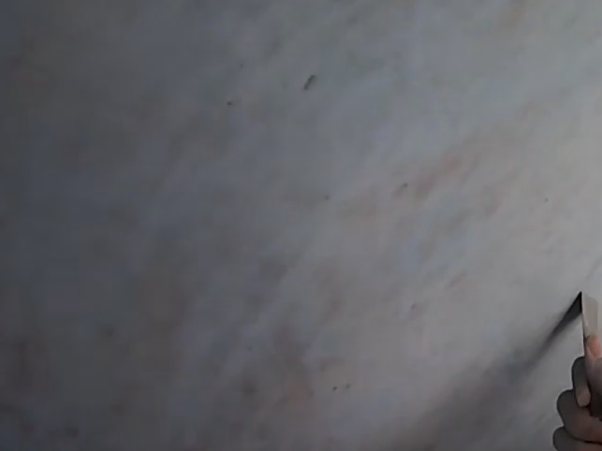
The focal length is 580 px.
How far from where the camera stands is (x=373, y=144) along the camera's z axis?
158mm

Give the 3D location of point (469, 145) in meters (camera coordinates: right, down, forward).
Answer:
(0.054, -0.026, 0.181)

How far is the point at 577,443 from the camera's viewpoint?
336mm

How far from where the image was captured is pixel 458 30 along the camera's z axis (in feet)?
0.472

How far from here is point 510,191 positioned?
0.216 metres

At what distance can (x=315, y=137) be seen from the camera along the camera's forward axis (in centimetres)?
14.4

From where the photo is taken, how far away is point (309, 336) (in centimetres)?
20.2

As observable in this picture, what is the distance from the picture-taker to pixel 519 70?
168 mm

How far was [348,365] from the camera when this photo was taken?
0.234 meters

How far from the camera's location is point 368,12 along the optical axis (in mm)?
126
